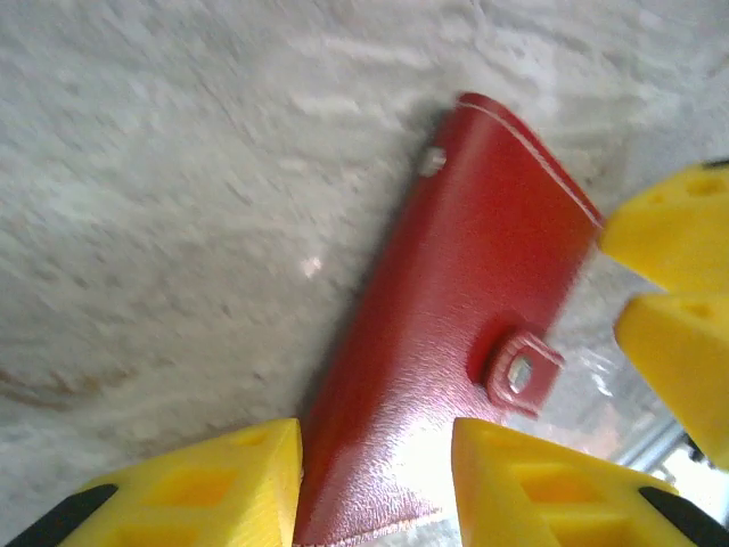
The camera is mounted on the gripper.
How far does the point at 587,152 lie from the point of view of this shot? A rough figure will do. Roughly 14 centimetres.
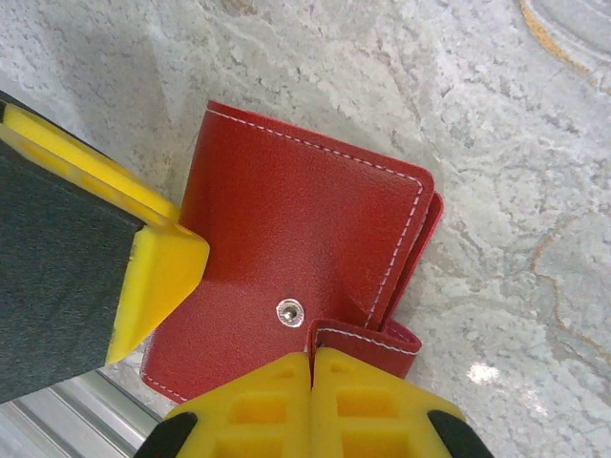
How far does the point at 64,36 lie from the point of view of this shot? A rough figure will do. Roughly 15 centimetres.
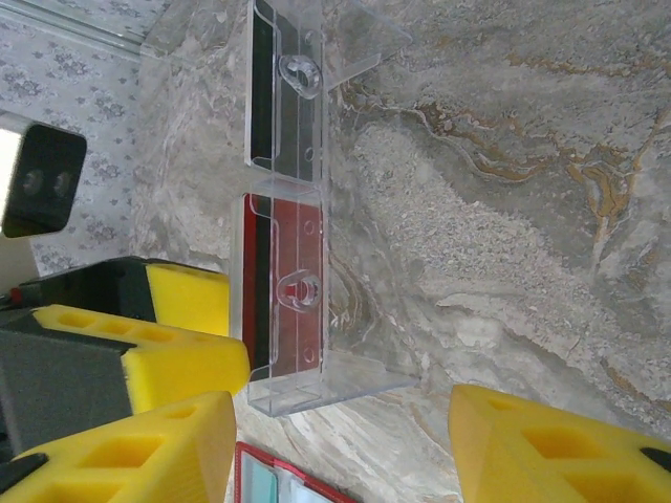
How far does the point at 603,354 lie from the point of view of this shot? A rough figure will do. Roughly 16 centimetres.
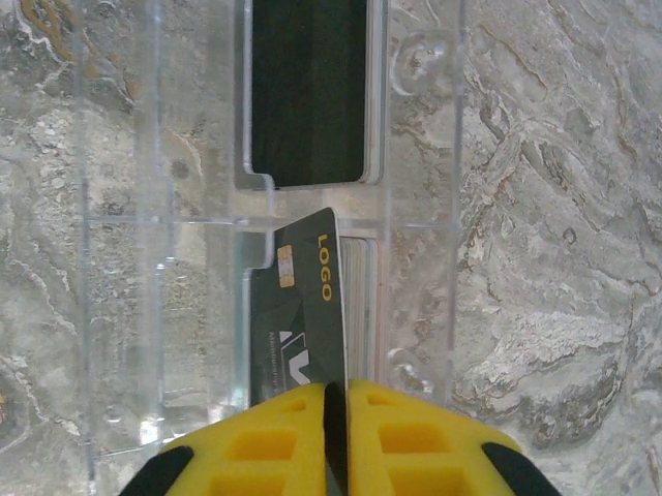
How far does the point at 308,366 lie from the point of view of this shot? A rough figure will do. Roughly 10 centimetres.
